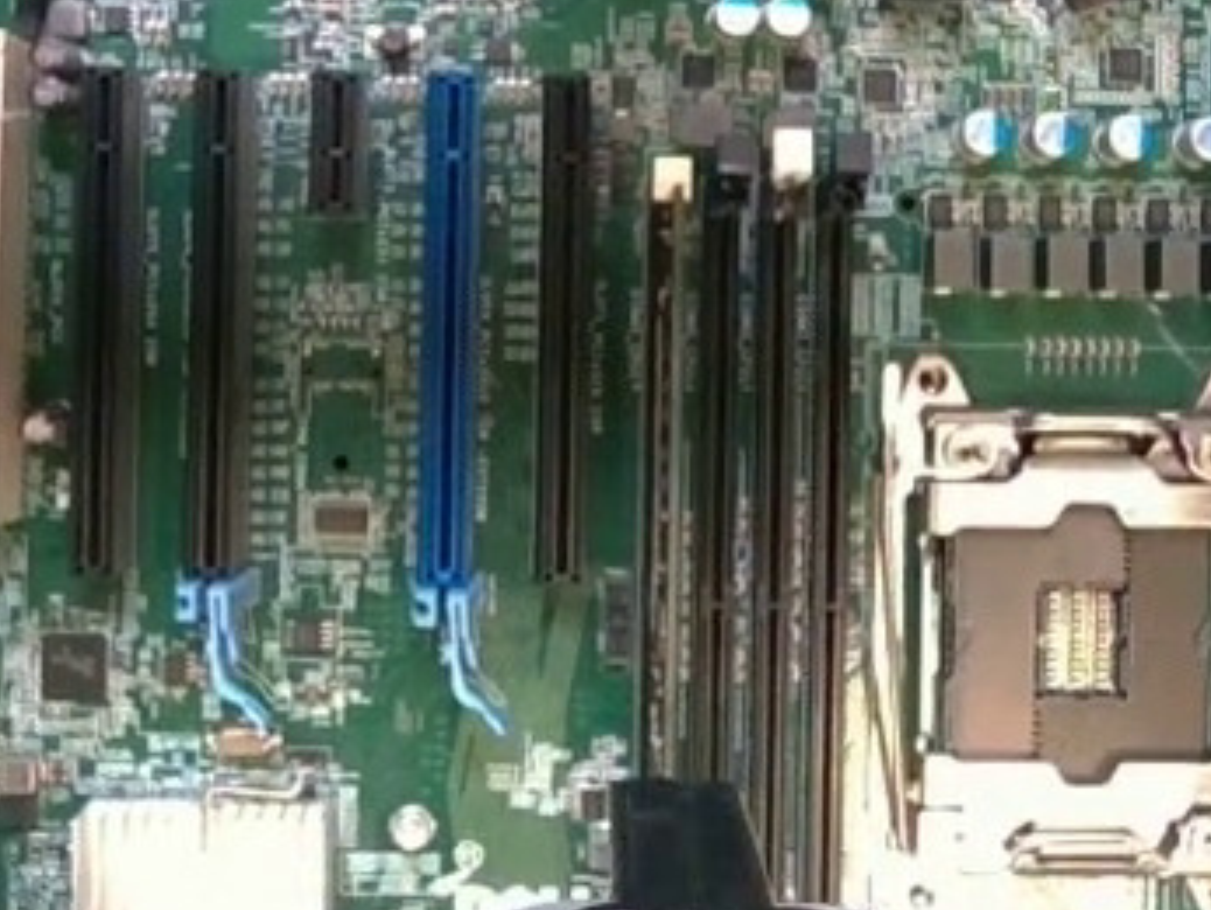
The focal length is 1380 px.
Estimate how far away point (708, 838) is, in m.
0.135
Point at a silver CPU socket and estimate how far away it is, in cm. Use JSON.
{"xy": [1093, 621], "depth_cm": 25.2}
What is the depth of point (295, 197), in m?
0.252
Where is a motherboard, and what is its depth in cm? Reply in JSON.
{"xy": [330, 432], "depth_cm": 25.1}
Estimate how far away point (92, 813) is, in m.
0.240
